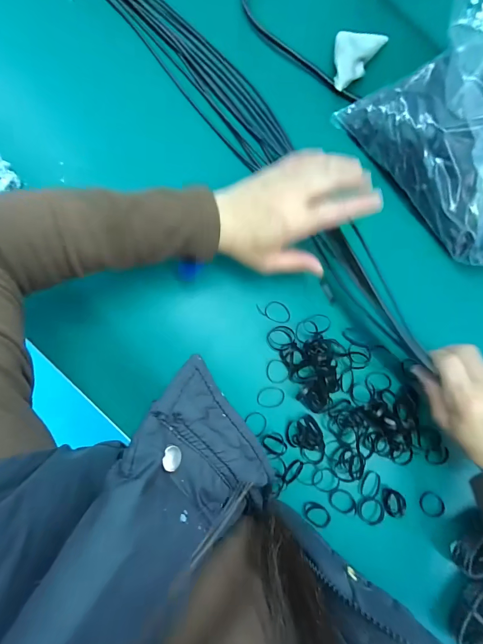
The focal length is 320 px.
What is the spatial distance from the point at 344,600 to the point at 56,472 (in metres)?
0.180

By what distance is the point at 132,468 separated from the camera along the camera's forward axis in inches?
4.98

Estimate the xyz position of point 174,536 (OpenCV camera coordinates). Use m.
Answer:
(-0.025, 0.081, 0.122)

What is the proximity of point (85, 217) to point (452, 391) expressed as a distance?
349mm

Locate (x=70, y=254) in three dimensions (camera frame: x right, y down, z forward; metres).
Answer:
(-0.136, -0.053, 0.255)

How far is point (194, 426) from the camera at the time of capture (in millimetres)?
156

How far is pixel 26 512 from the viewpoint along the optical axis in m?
0.123

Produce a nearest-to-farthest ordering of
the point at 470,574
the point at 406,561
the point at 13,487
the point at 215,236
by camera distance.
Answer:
1. the point at 13,487
2. the point at 215,236
3. the point at 470,574
4. the point at 406,561

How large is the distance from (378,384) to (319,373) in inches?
2.91

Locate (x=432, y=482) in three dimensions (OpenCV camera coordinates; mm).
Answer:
(219, 184, 371)

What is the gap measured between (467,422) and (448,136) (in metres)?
0.287

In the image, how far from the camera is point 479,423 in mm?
287

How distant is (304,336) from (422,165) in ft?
0.738

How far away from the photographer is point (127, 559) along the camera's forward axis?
4.05 inches

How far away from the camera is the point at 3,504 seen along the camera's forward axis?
11.9 cm

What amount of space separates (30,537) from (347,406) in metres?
0.314

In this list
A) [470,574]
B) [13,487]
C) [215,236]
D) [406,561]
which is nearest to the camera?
[13,487]

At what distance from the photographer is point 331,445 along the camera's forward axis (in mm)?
365

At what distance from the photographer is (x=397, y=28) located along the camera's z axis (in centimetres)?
40.5

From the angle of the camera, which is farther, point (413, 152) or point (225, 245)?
point (413, 152)

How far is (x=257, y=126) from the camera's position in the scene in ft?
1.272

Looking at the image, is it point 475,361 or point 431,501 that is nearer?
point 475,361

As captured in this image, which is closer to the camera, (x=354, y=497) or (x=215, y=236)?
(x=215, y=236)
